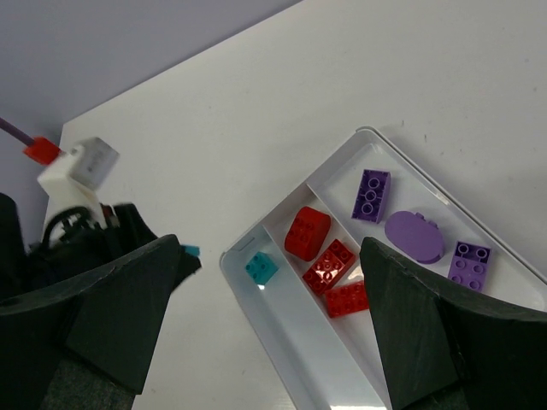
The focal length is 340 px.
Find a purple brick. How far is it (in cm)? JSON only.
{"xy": [373, 194], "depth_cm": 40.4}
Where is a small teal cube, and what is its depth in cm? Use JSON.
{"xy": [261, 268], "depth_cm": 44.1}
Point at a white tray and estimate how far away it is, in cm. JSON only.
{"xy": [326, 358], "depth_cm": 38.6}
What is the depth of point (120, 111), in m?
0.76
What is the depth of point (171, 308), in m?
0.52
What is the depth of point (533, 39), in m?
0.38
